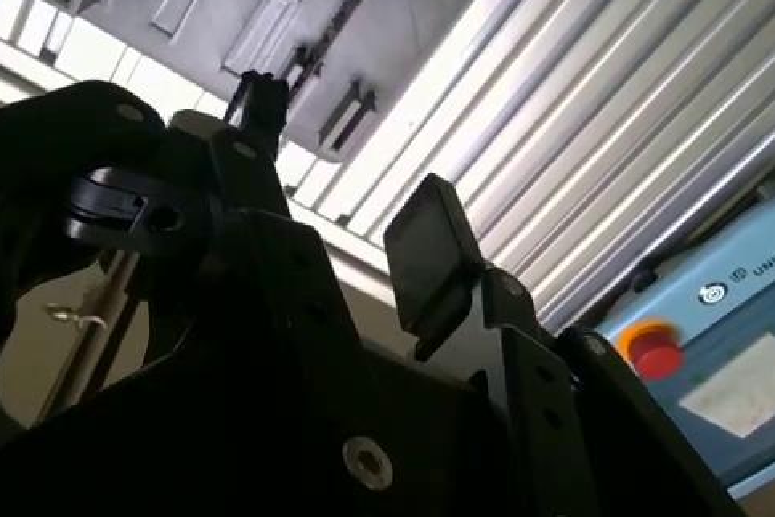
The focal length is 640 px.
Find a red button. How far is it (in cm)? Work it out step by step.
Location: (653, 350)
Endpoints: (645, 331), (665, 376)
Apparent size = √((665 - 645)² + (376 - 331)²) = 49 px
Actual size ≈ 2.9 cm
Distance from the camera = focal length · actual size / apparent size = 640 · 2.9 / 49 = 37.9 cm
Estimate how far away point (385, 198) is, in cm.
39.5
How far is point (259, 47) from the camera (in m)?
0.334
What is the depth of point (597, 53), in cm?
34.8
